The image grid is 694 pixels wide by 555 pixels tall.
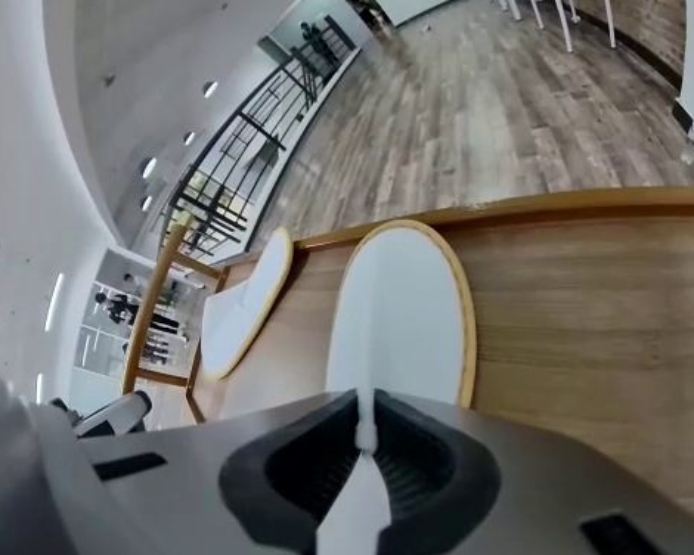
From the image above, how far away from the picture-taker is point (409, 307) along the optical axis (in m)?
0.135

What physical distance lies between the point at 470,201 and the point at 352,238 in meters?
0.906

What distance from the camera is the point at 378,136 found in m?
1.620

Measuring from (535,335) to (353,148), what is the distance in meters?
2.084

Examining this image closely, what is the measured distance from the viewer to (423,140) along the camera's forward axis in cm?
124.3

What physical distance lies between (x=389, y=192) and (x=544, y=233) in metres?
1.254

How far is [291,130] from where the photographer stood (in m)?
3.262

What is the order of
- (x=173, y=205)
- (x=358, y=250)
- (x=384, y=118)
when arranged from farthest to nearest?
1. (x=173, y=205)
2. (x=384, y=118)
3. (x=358, y=250)

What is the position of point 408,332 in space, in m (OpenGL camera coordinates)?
(0.037, -0.034, -0.130)

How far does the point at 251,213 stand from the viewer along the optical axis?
2761 mm

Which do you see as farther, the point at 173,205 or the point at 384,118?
the point at 173,205

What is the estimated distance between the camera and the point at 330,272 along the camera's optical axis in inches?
8.64

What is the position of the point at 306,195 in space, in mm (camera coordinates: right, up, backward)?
(-386, 767, -2031)

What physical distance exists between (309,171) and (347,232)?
234.5 cm

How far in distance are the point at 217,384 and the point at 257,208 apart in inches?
109.47

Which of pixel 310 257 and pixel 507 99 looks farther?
pixel 507 99

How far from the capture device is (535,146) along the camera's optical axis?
28.53 inches

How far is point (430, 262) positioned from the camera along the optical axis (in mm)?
139

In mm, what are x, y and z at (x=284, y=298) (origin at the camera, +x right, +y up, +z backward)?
(-73, -25, -257)

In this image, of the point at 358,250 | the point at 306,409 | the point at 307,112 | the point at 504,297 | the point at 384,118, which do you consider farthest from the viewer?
the point at 307,112

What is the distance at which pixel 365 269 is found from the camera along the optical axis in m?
0.159

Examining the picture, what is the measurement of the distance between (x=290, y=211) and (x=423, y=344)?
2.205 metres
